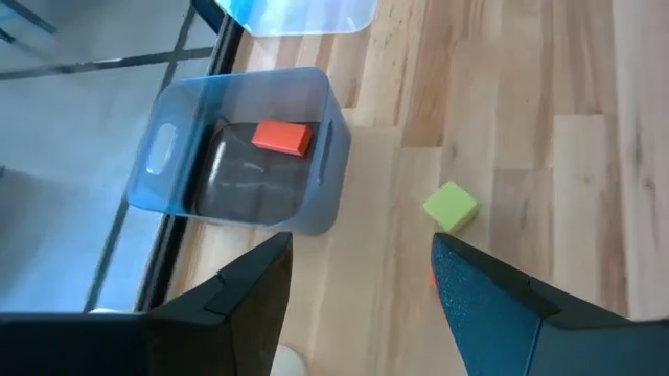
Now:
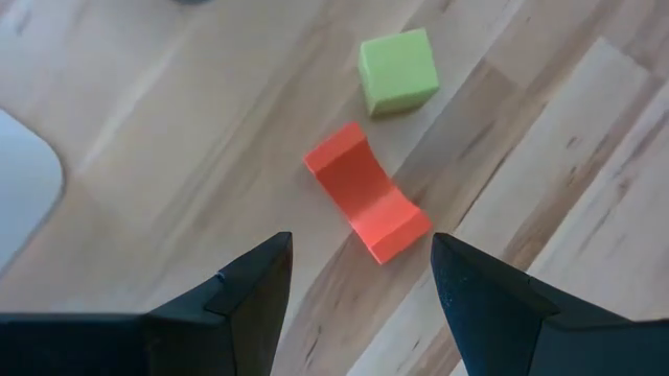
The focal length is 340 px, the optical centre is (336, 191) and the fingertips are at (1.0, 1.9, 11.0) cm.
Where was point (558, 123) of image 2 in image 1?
[569, 172]
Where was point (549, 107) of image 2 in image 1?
[555, 168]
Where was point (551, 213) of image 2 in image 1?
[611, 230]
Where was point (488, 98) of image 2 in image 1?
[514, 187]
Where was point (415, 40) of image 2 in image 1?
[449, 189]
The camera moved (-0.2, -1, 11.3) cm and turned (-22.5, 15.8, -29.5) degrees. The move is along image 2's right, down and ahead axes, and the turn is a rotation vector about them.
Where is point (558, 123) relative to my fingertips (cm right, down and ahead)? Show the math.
In image 1: (569, 172)
Lens distortion: small
Corrected for the turn = (569, 172) rotated by (22.5, -15.8, 29.5) degrees = (472, 135)
Parallax in x = 472 - 558 = -86 px
Pixels from centre = 472 - 336 = 136 px
Depth = (focal length * move right - pixels from centre * move ahead) / parallax = (340 * (-0.2) - 136 * 11.3) / (-86) = (-68 - 1536.8) / (-86) = -1604.8 / (-86) = 18.7 cm
Right of the camera ≈ 12.4 cm
Down from the camera ≈ -3.8 cm
Offset = (right, down, depth) - fingertips = (12.4, -3.8, 18.7) - (1.0, 1.9, 11.0) = (11.4, -5.7, 7.7) cm
Is that point where the fingertips would close? no
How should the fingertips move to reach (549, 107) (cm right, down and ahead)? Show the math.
In image 1: (555, 168)
Lens distortion: small
Corrected for the turn = (555, 168) rotated by (22.5, -15.8, 29.5) degrees = (466, 125)
Parallax in x = 466 - 549 = -83 px
Pixels from centre = 466 - 336 = 130 px
Depth = (focal length * move right - pixels from centre * move ahead) / parallax = (340 * (-0.2) - 130 * 11.3) / (-83) = (-68 - 1469) / (-83) = -1537 / (-83) = 18.5 cm
Right of the camera ≈ 11.7 cm
Down from the camera ≈ -4.7 cm
Offset = (right, down, depth) - fingertips = (11.7, -4.7, 18.5) - (1.0, 1.9, 11.0) = (10.7, -6.6, 7.5) cm
Is that point where the fingertips would close? no
